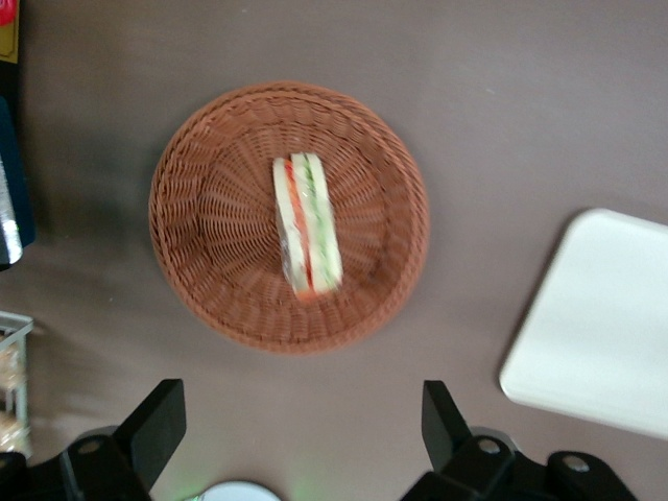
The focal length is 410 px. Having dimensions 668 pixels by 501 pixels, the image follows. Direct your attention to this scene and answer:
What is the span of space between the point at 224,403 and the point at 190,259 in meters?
0.23

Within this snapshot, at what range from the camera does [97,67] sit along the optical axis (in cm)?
43.1

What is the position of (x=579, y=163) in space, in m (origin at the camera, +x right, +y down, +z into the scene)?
(0.269, -0.103, 0.445)

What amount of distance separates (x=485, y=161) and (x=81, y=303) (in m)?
0.53

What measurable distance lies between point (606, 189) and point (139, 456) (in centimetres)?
51.2

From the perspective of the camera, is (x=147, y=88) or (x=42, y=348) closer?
(x=147, y=88)

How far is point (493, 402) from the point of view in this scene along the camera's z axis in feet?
1.80

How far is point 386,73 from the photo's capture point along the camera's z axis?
424 mm

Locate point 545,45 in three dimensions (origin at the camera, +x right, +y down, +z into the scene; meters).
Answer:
(0.213, -0.215, 0.410)

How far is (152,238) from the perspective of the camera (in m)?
0.44

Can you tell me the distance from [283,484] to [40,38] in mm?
647

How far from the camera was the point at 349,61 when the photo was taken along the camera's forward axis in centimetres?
42.1

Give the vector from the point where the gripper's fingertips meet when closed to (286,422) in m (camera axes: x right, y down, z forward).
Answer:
(-0.059, 0.183, 0.409)

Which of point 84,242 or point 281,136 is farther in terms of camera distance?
point 84,242

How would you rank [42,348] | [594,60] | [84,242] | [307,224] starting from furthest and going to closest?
[42,348] > [84,242] > [594,60] > [307,224]

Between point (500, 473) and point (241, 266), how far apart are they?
0.42m

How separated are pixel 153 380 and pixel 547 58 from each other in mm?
618

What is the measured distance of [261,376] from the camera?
54.9 cm

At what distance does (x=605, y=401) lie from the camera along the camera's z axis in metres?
0.54

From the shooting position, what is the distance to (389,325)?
51.8cm

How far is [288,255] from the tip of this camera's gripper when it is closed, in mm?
231

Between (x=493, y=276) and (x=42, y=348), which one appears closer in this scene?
(x=493, y=276)

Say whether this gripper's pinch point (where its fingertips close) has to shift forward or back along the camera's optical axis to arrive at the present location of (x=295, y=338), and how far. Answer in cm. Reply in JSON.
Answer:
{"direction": "forward", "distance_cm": 31.3}

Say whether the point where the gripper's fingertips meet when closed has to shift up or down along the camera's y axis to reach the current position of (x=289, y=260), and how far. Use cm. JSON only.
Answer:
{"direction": "up", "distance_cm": 4.8}

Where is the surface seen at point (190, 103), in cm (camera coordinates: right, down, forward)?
(-16.0, -16.6, 44.0)

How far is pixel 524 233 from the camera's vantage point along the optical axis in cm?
47.3

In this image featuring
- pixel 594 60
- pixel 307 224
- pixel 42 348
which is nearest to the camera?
pixel 307 224
